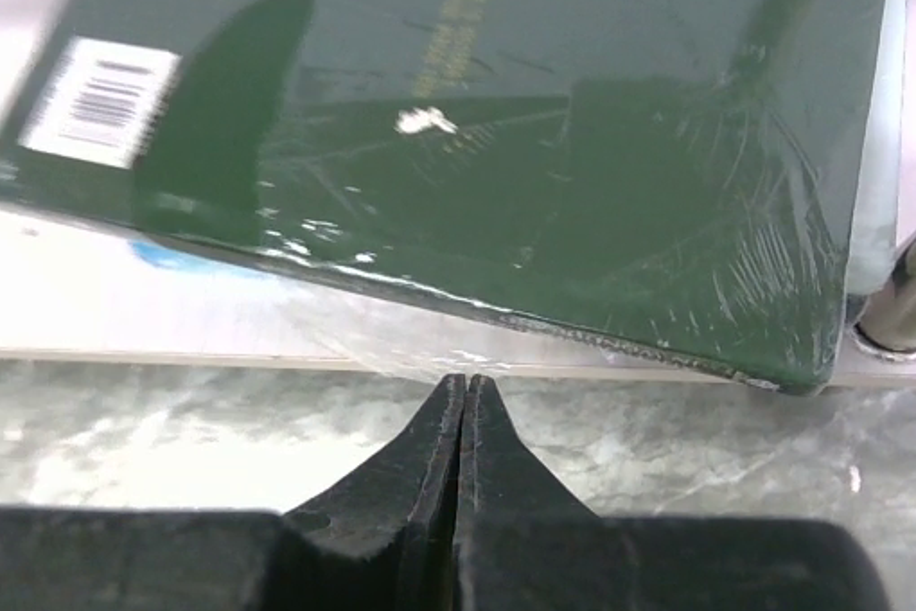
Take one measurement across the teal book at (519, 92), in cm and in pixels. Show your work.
Actual size ≈ 21.2 cm
Opposite edges: (55, 30), (863, 138)
Size in the image = √((863 - 55)² + (138 - 30)²) = 815 px
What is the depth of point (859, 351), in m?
0.200
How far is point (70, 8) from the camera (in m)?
0.198
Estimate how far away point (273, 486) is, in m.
0.279
